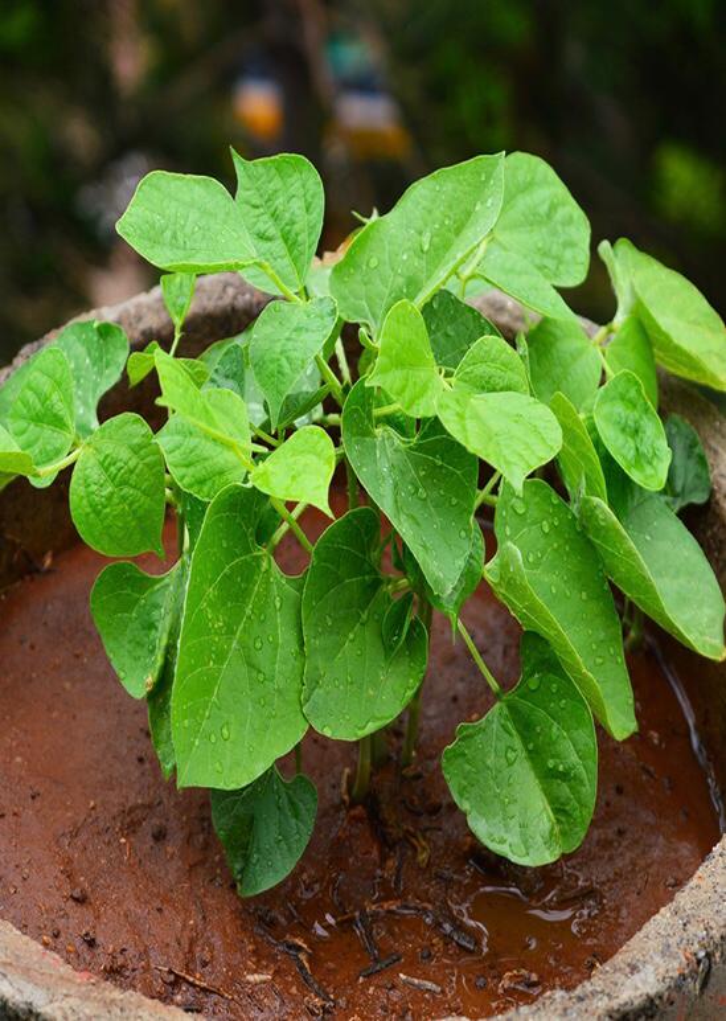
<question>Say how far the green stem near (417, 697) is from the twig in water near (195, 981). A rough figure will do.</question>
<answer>Approx. 12 centimetres</answer>
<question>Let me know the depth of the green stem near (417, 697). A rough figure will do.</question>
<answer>Approx. 71 centimetres</answer>
